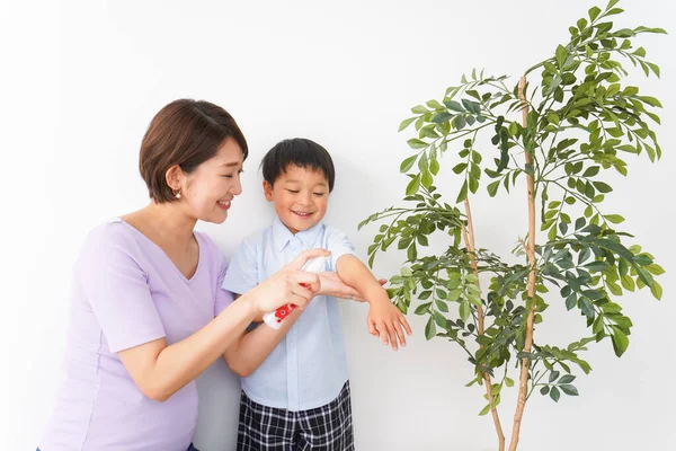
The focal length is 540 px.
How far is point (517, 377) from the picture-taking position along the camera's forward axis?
1.86 m

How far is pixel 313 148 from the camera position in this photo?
4.91 ft

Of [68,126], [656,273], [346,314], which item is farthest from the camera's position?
[346,314]

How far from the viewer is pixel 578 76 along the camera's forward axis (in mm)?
1825

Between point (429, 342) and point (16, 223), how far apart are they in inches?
50.0

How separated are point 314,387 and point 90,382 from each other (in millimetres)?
565

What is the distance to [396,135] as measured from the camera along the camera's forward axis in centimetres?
169

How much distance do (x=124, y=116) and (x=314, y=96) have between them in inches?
21.4

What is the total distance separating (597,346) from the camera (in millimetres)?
1906

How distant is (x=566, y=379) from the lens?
128cm

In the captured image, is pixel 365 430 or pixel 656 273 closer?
pixel 656 273

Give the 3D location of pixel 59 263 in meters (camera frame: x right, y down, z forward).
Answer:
(-0.75, 0.10, 1.44)

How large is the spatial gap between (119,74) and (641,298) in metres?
1.85

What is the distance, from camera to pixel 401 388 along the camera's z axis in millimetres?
1760

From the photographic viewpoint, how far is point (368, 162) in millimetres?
1686

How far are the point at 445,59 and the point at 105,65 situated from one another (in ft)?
3.33

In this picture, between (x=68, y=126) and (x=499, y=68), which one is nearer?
(x=68, y=126)

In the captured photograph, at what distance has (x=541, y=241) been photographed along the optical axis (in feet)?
6.07

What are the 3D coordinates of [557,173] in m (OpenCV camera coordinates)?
(0.74, -0.18, 1.81)

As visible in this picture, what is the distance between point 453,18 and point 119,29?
3.31ft

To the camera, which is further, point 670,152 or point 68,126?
point 670,152

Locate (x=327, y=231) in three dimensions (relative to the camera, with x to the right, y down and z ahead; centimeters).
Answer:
(-3, 2, 155)

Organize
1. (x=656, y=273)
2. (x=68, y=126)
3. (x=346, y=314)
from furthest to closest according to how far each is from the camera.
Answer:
(x=346, y=314)
(x=68, y=126)
(x=656, y=273)
